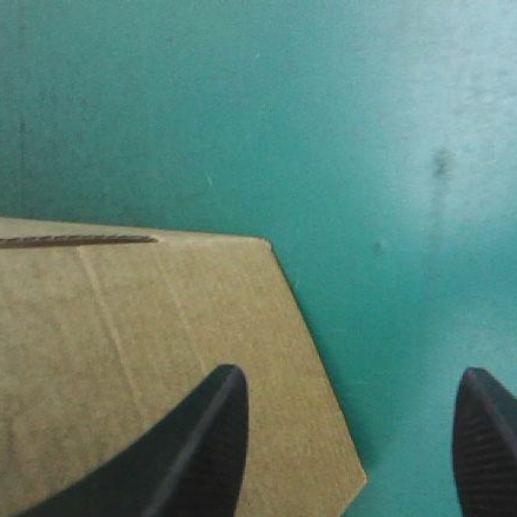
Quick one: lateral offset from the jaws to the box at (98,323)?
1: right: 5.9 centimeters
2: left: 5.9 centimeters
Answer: 2
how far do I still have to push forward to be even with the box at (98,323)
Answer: 2.0 centimeters
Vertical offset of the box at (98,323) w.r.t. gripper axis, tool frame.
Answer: up: 0.9 centimeters
